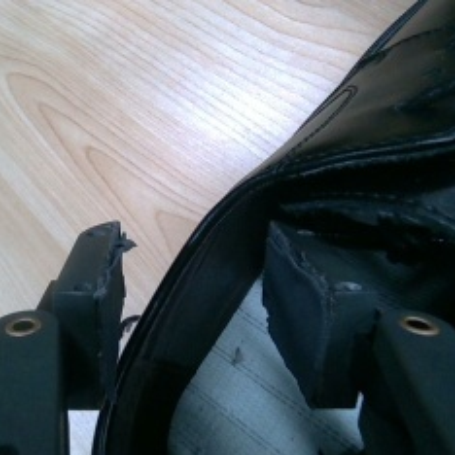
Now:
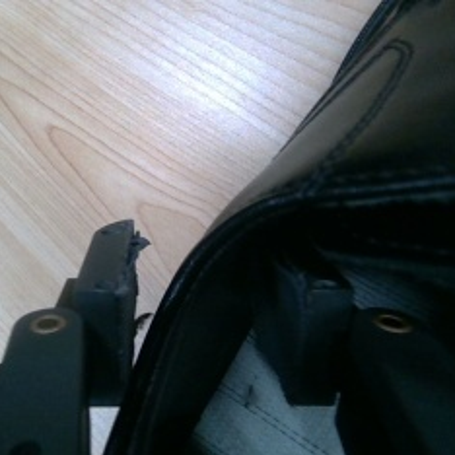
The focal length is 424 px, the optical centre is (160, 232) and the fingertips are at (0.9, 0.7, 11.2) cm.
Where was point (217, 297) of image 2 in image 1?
[214, 272]
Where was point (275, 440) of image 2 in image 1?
[254, 392]
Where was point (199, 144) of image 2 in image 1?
[209, 166]
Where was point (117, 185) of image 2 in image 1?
[140, 196]
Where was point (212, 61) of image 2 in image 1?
[224, 101]
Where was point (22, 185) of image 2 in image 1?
[60, 193]
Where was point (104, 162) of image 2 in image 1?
[130, 177]
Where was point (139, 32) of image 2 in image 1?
[166, 76]
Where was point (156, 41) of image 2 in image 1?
[180, 84]
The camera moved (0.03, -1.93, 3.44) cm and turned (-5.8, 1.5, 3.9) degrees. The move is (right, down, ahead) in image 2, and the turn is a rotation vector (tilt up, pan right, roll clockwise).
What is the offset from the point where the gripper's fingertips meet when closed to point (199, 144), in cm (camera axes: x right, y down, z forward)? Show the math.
Match in image 1: (209, 166)
Lens distortion: small
Corrected for the turn = (209, 166) rotated by (5.8, -1.5, -3.9) degrees = (193, 119)
Shift in y = 119 - 144 = -25 px
Pixels from centre = 119 - 232 = -113 px
Depth = (focal length * move down - pixels from centre * move ahead) / shift = (424 * (-1.93) - (-113) * 3.44) / (-25) = (-818.32 - (-388.72)) / (-25) = -429.6 / (-25) = 17.2 cm
Right of the camera = (x - centre x) * depth / focal length = (199 - 160) * 17.2 / 424 = 1.6 cm
Down from the camera = (y - centre y) * depth / focal length = (144 - 232) * 17.2 / 424 = -3.6 cm
From the fingertips = (right, down, depth) - fingertips = (1.6, -3.6, 17.2) - (0.9, 0.7, 11.2) = (0.7, -4.3, 6.0) cm
Between the fingers? no
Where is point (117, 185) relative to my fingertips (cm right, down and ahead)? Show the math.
Match in image 1: (140, 196)
Lens distortion: small
Corrected for the turn = (140, 196) rotated by (5.8, -1.5, -3.9) degrees = (125, 154)
Shift in y = 154 - 185 = -31 px
Pixels from centre = 154 - 232 = -78 px
Depth = (focal length * move down - pixels from centre * move ahead) / shift = (424 * (-1.93) - (-78) * 3.44) / (-31) = (-818.32 - (-268.32)) / (-31) = -550 / (-31) = 17.7 cm
Right of the camera = (x - centre x) * depth / focal length = (117 - 160) * 17.7 / 424 = -1.8 cm
Down from the camera = (y - centre y) * depth / focal length = (185 - 232) * 17.7 / 424 = -2.0 cm
From the fingertips = (right, down, depth) - fingertips = (-1.8, -2.0, 17.7) - (0.9, 0.7, 11.2) = (-2.7, -2.7, 6.5) cm
Between the fingers? no
